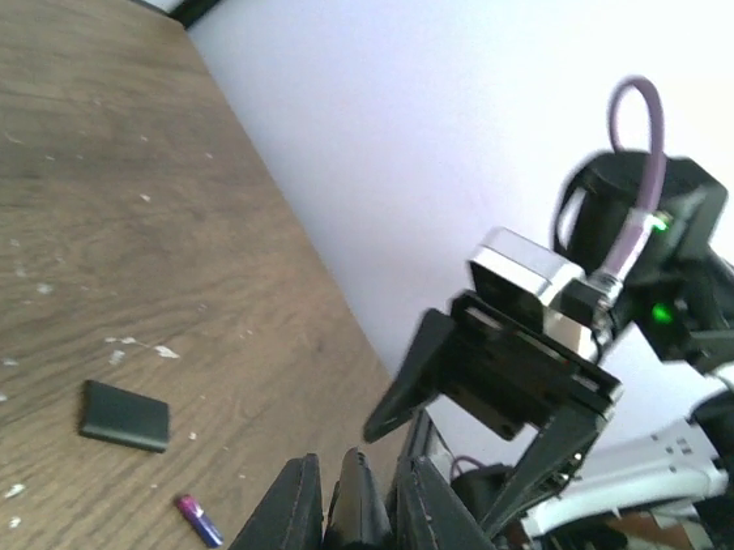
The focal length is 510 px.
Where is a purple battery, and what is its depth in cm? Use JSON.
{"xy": [195, 514], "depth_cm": 35.7}
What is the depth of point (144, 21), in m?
0.662
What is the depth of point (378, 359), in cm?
81.4
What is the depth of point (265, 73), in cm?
80.1
